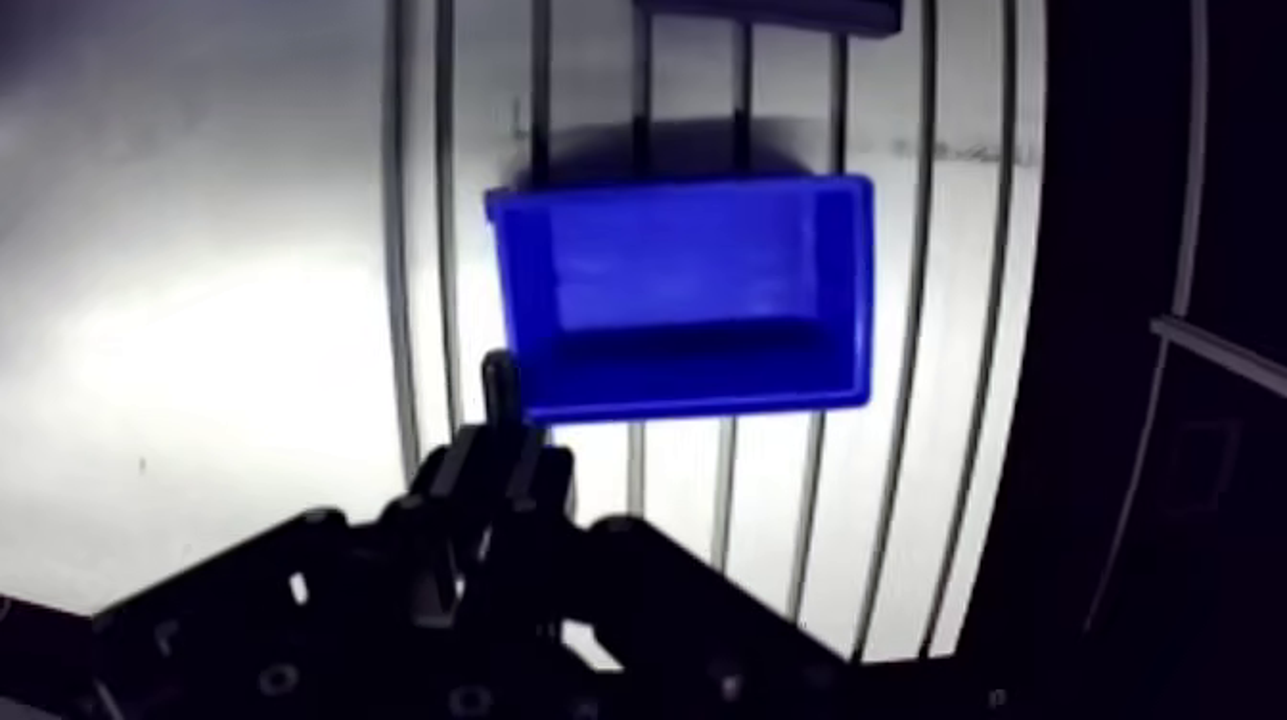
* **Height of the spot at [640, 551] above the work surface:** 26.0 cm
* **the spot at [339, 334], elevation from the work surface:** 0.0 cm
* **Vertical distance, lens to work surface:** 36.5 cm
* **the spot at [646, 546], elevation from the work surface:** 25.9 cm
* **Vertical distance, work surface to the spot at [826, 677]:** 29.2 cm
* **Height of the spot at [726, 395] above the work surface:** 6.1 cm
